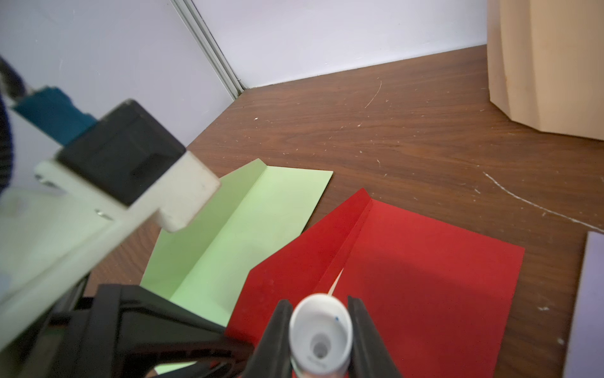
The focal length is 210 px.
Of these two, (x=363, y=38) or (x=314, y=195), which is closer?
(x=314, y=195)

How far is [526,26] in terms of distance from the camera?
14.3 cm

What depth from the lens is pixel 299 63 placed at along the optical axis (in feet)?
1.743

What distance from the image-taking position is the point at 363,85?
0.412m

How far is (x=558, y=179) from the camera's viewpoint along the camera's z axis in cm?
16.3

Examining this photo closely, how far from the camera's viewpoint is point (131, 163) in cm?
9.1

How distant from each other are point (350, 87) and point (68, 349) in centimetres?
46.6

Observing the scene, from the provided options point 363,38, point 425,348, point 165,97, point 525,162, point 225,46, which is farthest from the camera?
point 225,46

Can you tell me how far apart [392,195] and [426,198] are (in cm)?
3.2

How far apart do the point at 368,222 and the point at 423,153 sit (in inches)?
4.23

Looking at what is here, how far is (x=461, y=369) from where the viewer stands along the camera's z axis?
120 mm

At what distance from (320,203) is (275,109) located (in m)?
0.322

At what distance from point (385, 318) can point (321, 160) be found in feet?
0.677

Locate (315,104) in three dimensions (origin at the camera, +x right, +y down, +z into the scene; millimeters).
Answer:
(29, -162, 437)

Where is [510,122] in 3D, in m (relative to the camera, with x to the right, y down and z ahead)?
(0.223, -0.066, 0.215)

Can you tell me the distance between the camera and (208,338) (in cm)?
11.2

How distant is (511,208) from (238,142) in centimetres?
45.1

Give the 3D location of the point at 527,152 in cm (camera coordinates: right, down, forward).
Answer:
(21.3, -3.3, 18.8)

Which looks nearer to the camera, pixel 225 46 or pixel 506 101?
pixel 506 101

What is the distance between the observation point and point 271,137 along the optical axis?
16.51 inches

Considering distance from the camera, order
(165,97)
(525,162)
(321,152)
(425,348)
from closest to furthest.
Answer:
(425,348) → (525,162) → (321,152) → (165,97)

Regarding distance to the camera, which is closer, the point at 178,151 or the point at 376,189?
the point at 178,151

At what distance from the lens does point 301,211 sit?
10.22 inches
